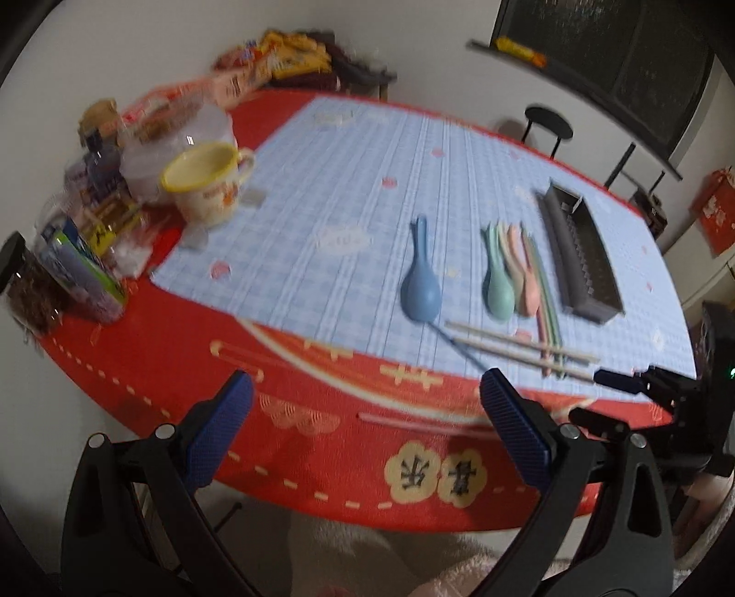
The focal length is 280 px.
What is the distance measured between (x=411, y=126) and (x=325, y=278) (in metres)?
0.442

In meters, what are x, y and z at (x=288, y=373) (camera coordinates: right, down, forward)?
(-0.074, 0.073, 0.248)

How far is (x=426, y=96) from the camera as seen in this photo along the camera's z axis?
1118mm

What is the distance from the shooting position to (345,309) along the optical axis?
0.290 metres

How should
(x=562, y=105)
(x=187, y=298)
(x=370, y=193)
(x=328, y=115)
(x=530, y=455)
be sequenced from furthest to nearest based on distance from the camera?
(x=562, y=105)
(x=328, y=115)
(x=370, y=193)
(x=187, y=298)
(x=530, y=455)

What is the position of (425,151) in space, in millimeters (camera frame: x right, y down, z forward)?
(108, -269, 479)

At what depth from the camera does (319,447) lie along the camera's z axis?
0.712 ft

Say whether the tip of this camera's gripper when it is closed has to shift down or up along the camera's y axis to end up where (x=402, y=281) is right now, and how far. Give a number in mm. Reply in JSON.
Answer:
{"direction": "up", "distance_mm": 49}

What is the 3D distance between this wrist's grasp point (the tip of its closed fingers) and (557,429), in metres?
0.088

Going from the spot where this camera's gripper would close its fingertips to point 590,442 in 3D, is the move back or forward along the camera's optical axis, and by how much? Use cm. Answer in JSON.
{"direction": "back", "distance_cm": 7.6}

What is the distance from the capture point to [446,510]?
0.193 metres

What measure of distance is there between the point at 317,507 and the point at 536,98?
63.60 inches

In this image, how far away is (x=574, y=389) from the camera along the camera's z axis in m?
0.264

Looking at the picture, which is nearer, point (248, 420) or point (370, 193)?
point (248, 420)

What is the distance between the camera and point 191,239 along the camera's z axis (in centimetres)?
29.5

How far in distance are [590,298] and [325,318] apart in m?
0.337

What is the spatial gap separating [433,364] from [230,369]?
0.199 m

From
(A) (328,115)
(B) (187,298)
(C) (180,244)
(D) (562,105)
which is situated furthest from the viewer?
(D) (562,105)

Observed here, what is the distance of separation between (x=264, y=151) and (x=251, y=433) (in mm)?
438

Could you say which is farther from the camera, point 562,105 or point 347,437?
point 562,105

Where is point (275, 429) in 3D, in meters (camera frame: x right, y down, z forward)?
(-0.081, 0.119, 0.220)

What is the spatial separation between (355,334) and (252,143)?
41.4 cm

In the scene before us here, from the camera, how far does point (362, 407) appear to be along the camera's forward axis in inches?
9.46

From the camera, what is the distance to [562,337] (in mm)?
300

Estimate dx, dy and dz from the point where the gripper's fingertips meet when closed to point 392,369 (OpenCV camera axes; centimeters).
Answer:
(2.4, 3.7, 13.1)

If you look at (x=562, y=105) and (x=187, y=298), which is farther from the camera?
(x=562, y=105)

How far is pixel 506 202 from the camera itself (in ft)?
1.412
